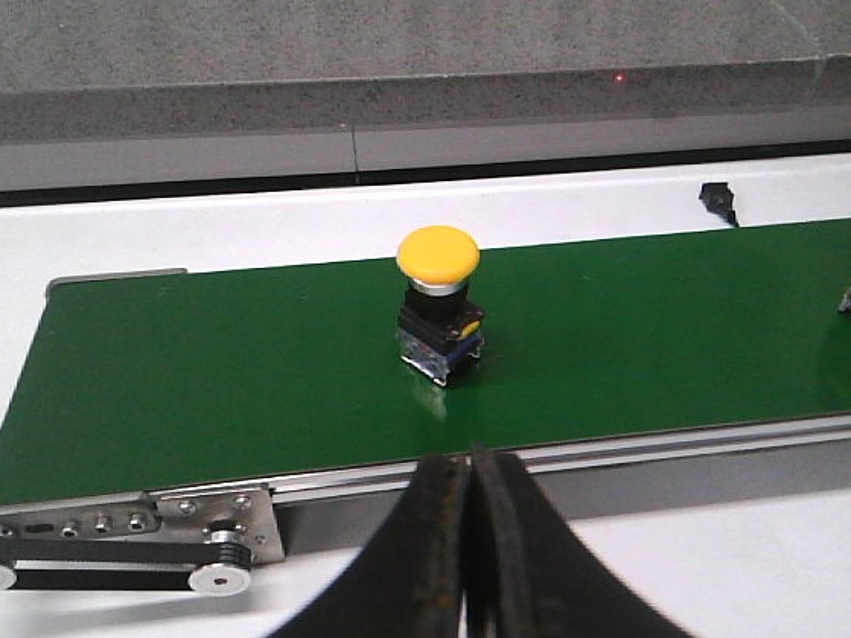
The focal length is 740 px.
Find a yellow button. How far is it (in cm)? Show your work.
Pixel: (439, 255)
Edge pixels: (398, 255), (478, 255)
Apparent span = 478 - 398 = 80 px
Actual span ≈ 3.6 cm
Depth = focal length · actual span / apparent span = 740 · 3.6 / 80 = 33.3 cm
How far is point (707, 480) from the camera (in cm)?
42.4
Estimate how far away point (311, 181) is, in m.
0.621
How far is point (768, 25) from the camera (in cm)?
62.3
